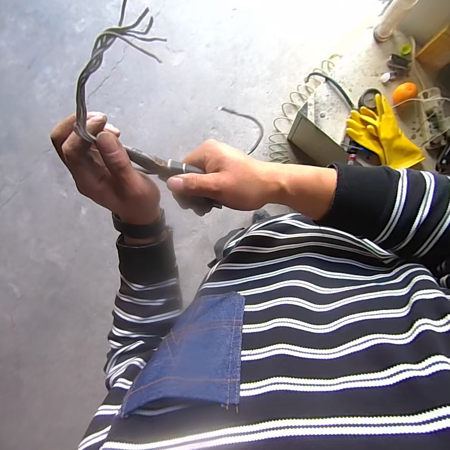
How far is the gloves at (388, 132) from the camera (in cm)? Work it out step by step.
Opposite edges: (362, 106), (405, 168)
Actual size ~ 23.3 cm
Size in pixels = sqrt((405 - 362)**2 + (168 - 106)**2) = 75 px
Focal length ~ 250 px
Depth = focal length * actual size / size in pixels = 250 * 23.3 / 75 = 77.7 cm
